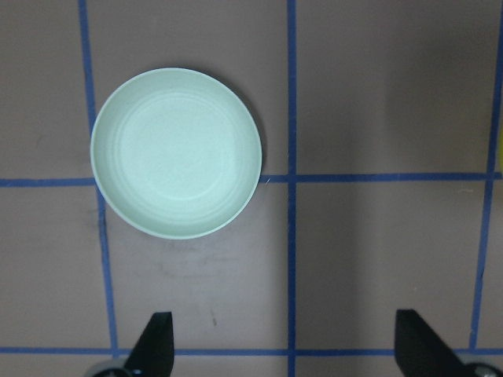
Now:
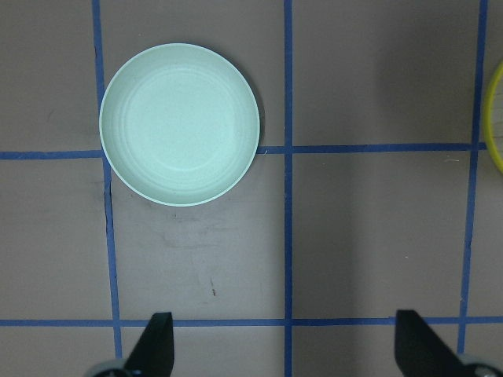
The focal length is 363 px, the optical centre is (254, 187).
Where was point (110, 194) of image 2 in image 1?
[104, 223]
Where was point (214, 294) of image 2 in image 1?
[215, 324]
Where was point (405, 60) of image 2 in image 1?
[418, 83]
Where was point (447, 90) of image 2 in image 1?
[463, 116]
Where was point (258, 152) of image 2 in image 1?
[260, 181]
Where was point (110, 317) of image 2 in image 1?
[108, 346]
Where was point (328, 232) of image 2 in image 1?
[333, 263]
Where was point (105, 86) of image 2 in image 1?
[97, 111]
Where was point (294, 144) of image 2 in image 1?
[298, 172]
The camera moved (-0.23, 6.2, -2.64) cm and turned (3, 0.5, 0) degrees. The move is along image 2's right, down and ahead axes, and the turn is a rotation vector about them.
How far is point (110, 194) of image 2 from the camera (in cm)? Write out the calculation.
Same point in image 1: (104, 223)
Lens distortion: small
Corrected for the turn = (104, 223) rotated by (-3, -0.5, 0) degrees = (99, 242)
Disparity in y = 242 − 194 = 48 px
Pixels from centre = 242 − 187 = 55 px
Depth = (focal length × move down − pixels from centre × move ahead) / disparity = (363 × 6.2 − 55 × (-2.64)) / 48 = (2250.6 − (-145.2)) / 48 = 2395.8 / 48 = 49.9 cm
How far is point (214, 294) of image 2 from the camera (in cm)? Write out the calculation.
Same point in image 1: (215, 324)
Lens distortion: small
Corrected for the turn = (215, 324) rotated by (-3, -0.5, 0) degrees = (211, 346)
Disparity in y = 346 − 294 = 52 px
Pixels from centre = 346 − 187 = 159 px
Depth = (focal length × move down − pixels from centre × move ahead) / disparity = (363 × 6.2 − 159 × (-2.64)) / 52 = (2250.6 − (-419.76)) / 52 = 2670.36 / 52 = 51.4 cm
